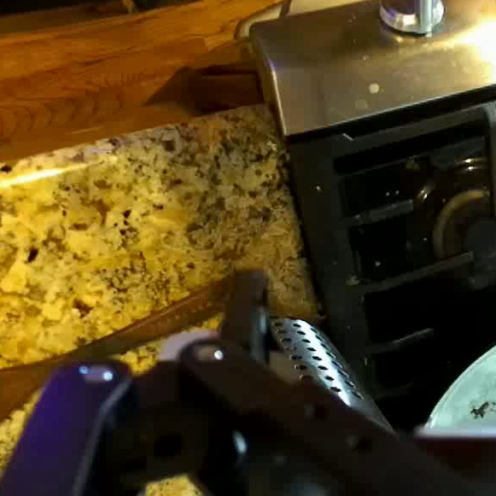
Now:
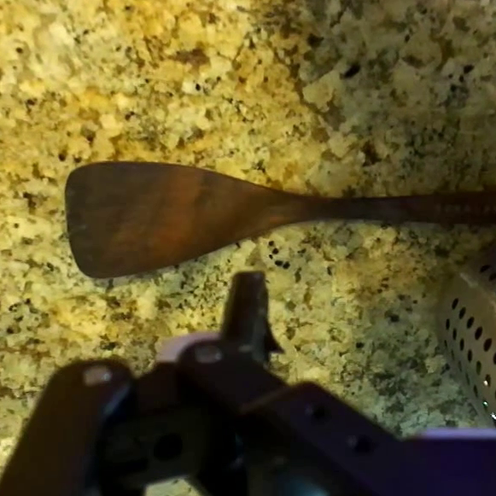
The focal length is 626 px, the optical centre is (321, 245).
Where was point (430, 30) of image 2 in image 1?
[80, 199]
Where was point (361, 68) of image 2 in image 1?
[39, 250]
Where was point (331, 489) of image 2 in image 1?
on the gripper
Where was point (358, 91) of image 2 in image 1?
[46, 267]
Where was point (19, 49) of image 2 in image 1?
out of view
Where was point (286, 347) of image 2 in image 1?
hidden
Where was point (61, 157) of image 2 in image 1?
out of view
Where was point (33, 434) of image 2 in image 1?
on the gripper
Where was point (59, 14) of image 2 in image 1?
out of view
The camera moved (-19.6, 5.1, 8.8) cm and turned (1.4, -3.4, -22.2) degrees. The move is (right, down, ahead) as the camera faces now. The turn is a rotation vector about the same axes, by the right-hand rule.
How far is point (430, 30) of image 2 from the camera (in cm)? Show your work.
In image 1: (80, 199)
Lens distortion: small
Without the rotation = (80, 199) rotated by (-1.4, 3.4, 22.2) degrees = (153, 136)
Parallax in x = 153 - 430 = -277 px
Pixels from centre = 153 - 321 = -168 px
Depth = (focal length * move right - pixels from centre * move ahead) / parallax = (626 * (-19.6) - (-168) * 8.8) / (-277) = (-12269.6 - (-1478.4)) / (-277) = -10791.2 / (-277) = 39.0 cm
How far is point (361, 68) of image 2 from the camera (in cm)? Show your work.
In image 1: (39, 250)
Lens distortion: small
Without the rotation = (39, 250) rotated by (-1.4, 3.4, 22.2) degrees = (98, 167)
Parallax in x = 98 - 361 = -263 px
Pixels from centre = 98 - 321 = -223 px
Depth = (focal length * move right - pixels from centre * move ahead) / parallax = (626 * (-19.6) - (-223) * 8.8) / (-263) = (-12269.6 - (-1962.4)) / (-263) = -10307.2 / (-263) = 39.2 cm
